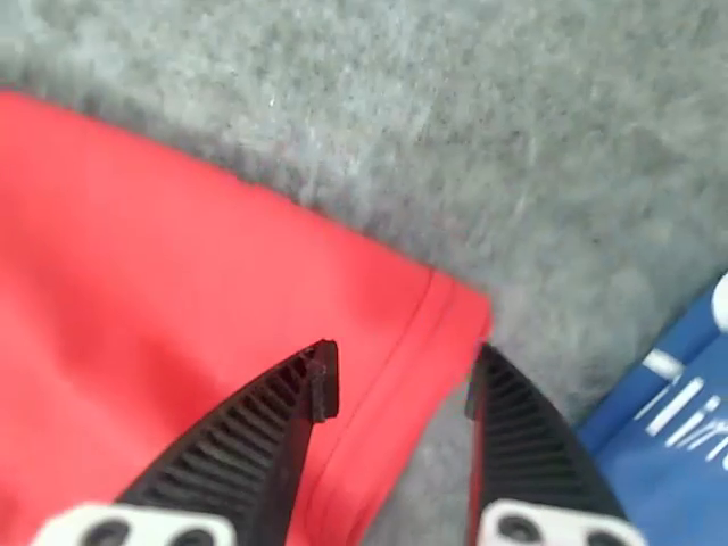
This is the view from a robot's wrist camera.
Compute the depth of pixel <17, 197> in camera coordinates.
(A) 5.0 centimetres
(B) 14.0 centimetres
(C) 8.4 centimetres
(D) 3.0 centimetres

B

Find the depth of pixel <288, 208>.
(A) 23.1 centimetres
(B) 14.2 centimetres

B

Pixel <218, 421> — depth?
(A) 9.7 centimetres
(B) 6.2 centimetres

A

